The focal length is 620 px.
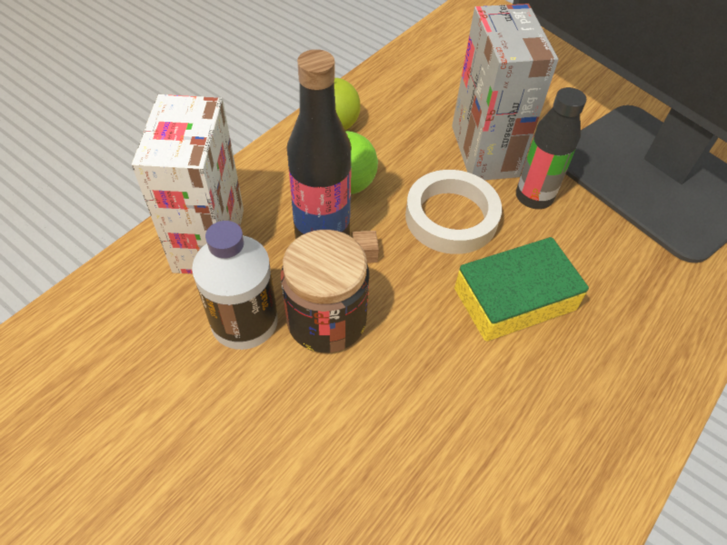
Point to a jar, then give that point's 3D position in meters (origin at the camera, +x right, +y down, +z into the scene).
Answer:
[325,290], at (-0.032, 0.015, 0.525)

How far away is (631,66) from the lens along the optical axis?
702 millimetres

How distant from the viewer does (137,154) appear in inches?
20.92

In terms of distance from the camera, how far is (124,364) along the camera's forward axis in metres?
0.59

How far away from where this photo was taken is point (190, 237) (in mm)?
603

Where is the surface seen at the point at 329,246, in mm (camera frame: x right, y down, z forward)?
(-30, -23, 553)

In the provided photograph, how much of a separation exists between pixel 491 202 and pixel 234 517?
418mm

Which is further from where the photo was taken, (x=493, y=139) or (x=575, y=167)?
(x=575, y=167)

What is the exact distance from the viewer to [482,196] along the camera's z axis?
707 millimetres

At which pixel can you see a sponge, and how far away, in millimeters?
(520,288), 607 millimeters

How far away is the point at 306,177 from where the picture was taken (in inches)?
22.32

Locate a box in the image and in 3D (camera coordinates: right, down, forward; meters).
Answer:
(187, 173), at (-0.151, -0.085, 0.531)

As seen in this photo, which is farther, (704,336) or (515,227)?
(515,227)

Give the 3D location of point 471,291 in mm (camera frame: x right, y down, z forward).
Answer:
(106, 18, 612)

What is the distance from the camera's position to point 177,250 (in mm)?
620

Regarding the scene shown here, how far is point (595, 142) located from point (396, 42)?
1.065 feet

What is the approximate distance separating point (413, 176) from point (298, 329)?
26.8 centimetres

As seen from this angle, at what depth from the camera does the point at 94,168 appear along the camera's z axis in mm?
2028

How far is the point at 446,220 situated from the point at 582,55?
390 mm

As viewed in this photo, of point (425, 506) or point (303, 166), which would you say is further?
point (303, 166)
